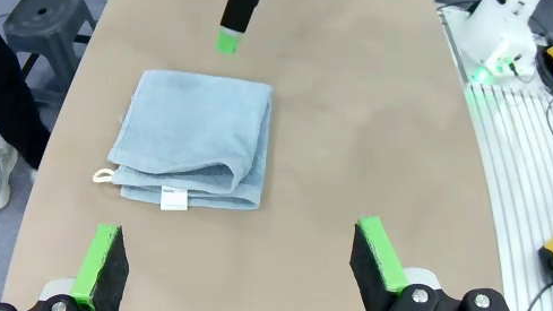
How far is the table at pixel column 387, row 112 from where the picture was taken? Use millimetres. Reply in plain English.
Along the camera's viewing axis, the table at pixel column 387, row 112 is 558 millimetres out.

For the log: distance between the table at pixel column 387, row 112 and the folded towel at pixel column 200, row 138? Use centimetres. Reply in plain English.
The estimated distance from the folded towel at pixel column 200, row 138 to the table at pixel column 387, row 112 is 26.5 centimetres.

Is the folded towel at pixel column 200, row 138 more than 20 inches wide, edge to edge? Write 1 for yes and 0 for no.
0

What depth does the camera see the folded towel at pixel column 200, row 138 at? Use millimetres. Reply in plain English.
The folded towel at pixel column 200, row 138 is at a depth of 520 millimetres.

